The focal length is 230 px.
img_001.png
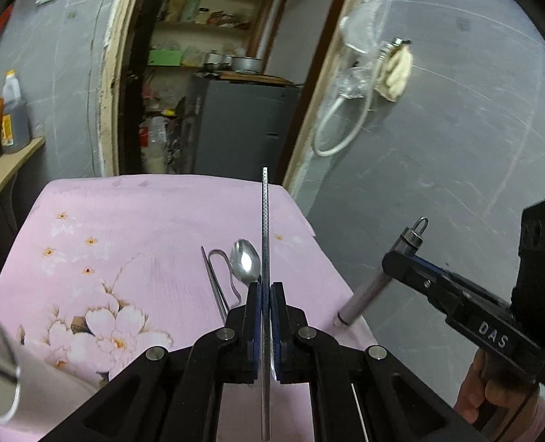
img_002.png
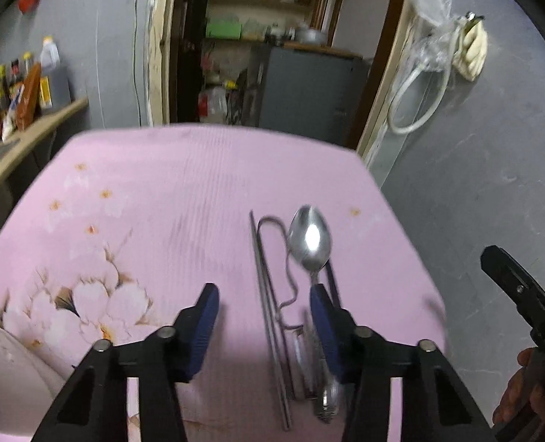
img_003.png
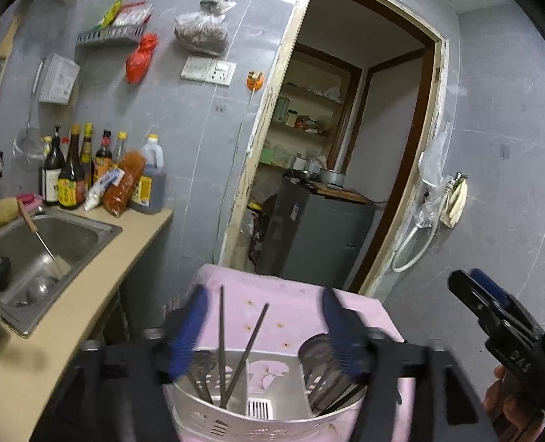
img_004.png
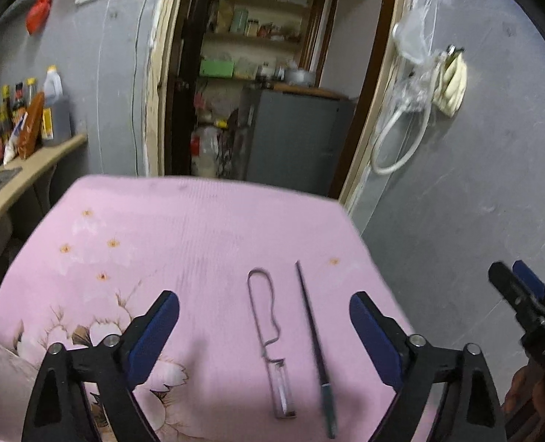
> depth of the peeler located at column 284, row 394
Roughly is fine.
14 centimeters
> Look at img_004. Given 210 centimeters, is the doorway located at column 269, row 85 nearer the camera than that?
Yes
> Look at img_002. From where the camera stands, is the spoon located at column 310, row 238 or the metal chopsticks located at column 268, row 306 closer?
The metal chopsticks
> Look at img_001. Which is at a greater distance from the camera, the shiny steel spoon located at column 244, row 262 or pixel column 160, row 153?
Pixel column 160, row 153
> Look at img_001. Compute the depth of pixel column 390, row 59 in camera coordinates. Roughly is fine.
48 centimeters
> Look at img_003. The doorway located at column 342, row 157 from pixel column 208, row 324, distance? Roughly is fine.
189 centimeters
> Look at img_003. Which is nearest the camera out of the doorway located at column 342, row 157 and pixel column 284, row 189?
Pixel column 284, row 189
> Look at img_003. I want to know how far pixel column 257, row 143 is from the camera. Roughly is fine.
73 centimeters
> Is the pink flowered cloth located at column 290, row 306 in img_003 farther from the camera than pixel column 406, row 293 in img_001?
No
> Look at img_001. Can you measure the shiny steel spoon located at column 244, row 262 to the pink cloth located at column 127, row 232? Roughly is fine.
16 centimeters
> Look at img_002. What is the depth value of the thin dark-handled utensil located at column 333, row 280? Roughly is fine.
17 centimeters
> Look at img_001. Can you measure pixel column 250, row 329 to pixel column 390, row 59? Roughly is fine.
75 centimeters
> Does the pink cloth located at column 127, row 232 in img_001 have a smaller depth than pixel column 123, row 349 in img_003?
No
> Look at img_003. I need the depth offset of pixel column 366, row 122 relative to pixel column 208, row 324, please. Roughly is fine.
129 centimeters
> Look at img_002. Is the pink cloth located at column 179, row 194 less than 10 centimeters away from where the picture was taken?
No
